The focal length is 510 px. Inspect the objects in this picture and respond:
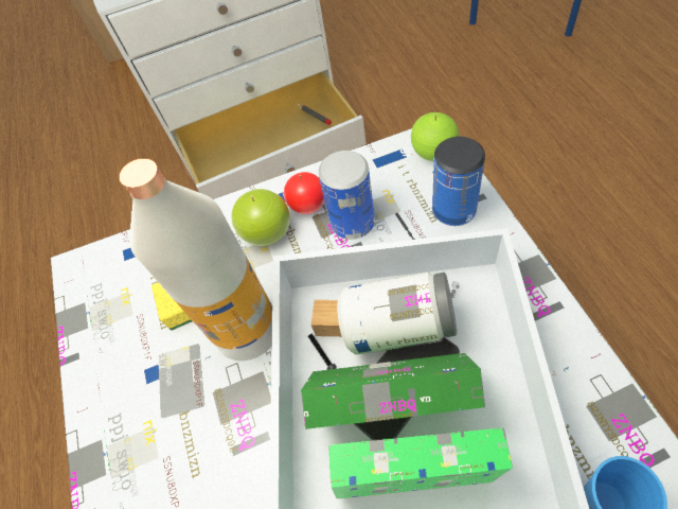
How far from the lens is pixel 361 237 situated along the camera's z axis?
735 mm

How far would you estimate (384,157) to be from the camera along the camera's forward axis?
2.689 ft

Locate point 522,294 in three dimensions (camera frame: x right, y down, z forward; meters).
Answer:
(0.216, 0.047, 0.578)

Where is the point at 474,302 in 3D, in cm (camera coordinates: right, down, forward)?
(18.0, 6.4, 65.9)

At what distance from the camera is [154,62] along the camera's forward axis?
1344mm

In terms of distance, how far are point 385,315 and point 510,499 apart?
0.238m

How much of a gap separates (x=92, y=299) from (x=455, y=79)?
5.075ft

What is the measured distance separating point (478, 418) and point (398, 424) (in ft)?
0.307

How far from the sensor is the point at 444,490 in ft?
1.789

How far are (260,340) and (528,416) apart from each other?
0.333m

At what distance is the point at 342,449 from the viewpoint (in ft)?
1.586

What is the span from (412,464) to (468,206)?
1.185 feet

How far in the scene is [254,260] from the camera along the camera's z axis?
744mm

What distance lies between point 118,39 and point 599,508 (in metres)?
1.361

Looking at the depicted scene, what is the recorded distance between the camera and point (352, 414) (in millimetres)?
517

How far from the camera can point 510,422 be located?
0.572 meters

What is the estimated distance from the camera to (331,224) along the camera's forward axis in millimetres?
740

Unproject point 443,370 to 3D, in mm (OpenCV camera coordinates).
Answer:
(109, 120, 519)
